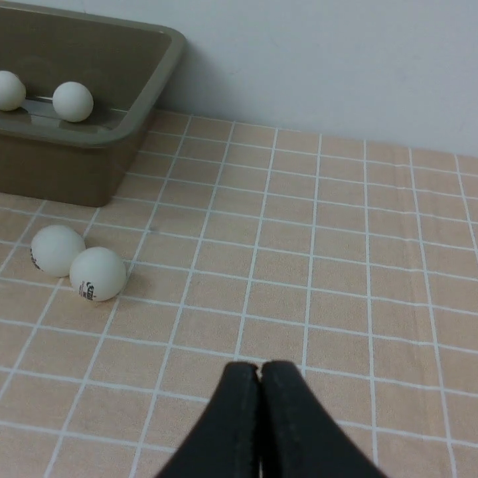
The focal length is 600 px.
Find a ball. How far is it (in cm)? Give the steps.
Position in the image: (57, 246)
Edges: (40, 269), (70, 228)
Apparent size = sqrt((70 - 40)**2 + (269 - 228)**2) = 51 px
Physical size ~ 3.8 cm
Depth = focal length * physical size / apparent size = 600 * 3.8 / 51 = 44.7 cm
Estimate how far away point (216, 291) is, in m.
0.47
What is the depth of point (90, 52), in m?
0.62
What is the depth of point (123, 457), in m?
0.36
